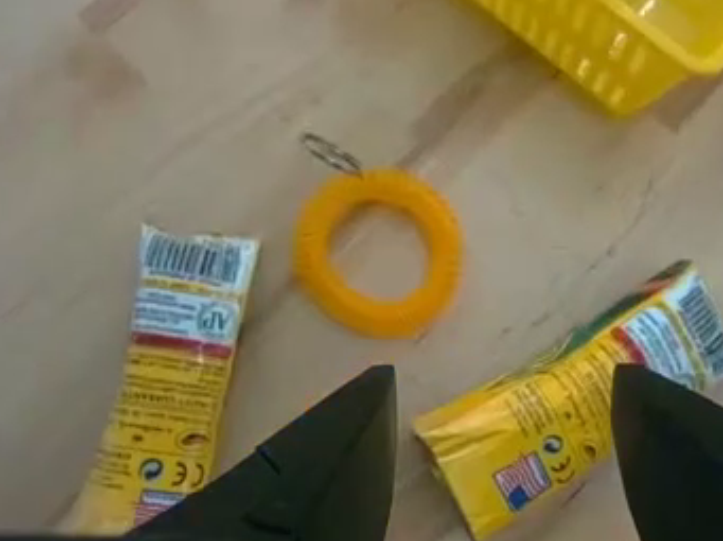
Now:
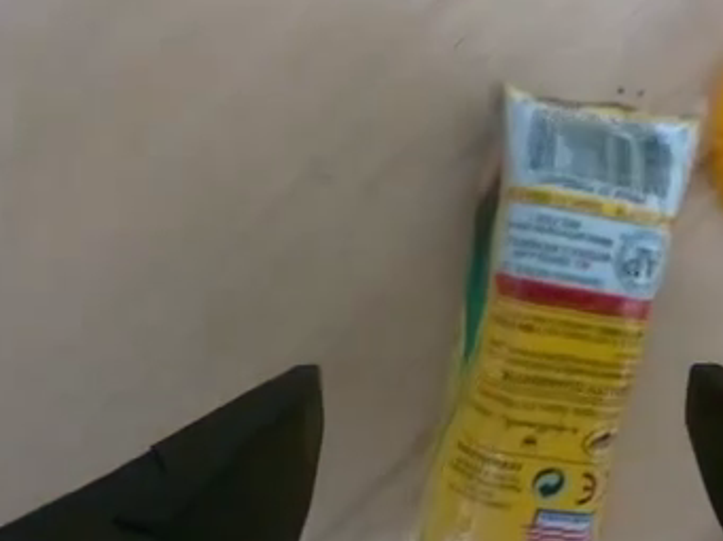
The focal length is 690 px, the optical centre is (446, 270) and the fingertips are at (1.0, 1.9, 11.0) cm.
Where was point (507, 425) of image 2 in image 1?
[121, 426]
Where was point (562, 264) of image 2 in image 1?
[162, 321]
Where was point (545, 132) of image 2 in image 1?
[158, 246]
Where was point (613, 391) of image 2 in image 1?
[197, 404]
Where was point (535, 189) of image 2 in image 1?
[147, 278]
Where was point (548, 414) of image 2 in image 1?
[150, 419]
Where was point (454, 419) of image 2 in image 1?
[102, 437]
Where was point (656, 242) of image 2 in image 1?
[225, 309]
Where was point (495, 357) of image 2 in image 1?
[119, 384]
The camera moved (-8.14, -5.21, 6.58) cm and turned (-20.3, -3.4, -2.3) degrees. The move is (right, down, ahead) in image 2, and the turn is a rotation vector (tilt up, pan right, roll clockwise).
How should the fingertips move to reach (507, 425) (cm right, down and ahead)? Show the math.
Match in image 1: (121, 426)
Lens distortion: small
Without the rotation = (121, 426) rotated by (20.3, 3.4, 2.3) degrees = (173, 166)
Shift in x = 173 - 507 = -334 px
Pixels from centre = 173 - 446 = -273 px
Depth = (focal length * move right - pixels from centre * move ahead) / shift = (690 * (-8.14) - (-273) * 6.58) / (-334) = (-5616.6 - (-1796.34)) / (-334) = -3820.26 / (-334) = 11.4 cm
Right of the camera = (x - centre x) * depth / focal length = (507 - 446) * 11.4 / 690 = 1.0 cm
Down from the camera = (y - centre y) * depth / focal length = (425 - 270) * 11.4 / 690 = 2.6 cm
Offset = (right, down, depth) - fingertips = (1.0, 2.6, 11.4) - (1.0, 1.9, 11.0) = (0.0, 0.7, 0.4) cm
Would the fingertips close on that exact spot? yes
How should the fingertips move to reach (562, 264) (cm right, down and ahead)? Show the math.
Match in image 1: (162, 321)
Lens distortion: small
Without the rotation = (162, 321) rotated by (20.3, 3.4, 2.3) degrees = (202, 62)
Shift in x = 202 - 562 = -360 px
Pixels from centre = 202 - 446 = -244 px
Depth = (focal length * move right - pixels from centre * move ahead) / shift = (690 * (-8.14) - (-244) * 6.58) / (-360) = (-5616.6 - (-1605.52)) / (-360) = -4011.08 / (-360) = 11.1 cm
Right of the camera = (x - centre x) * depth / focal length = (562 - 446) * 11.1 / 690 = 1.9 cm
Down from the camera = (y - centre y) * depth / focal length = (264 - 270) * 11.1 / 690 = -0.1 cm
Offset = (right, down, depth) - fingertips = (1.9, -0.1, 11.1) - (1.0, 1.9, 11.0) = (0.9, -2.0, 0.1) cm
Would the fingertips close on that exact spot? no
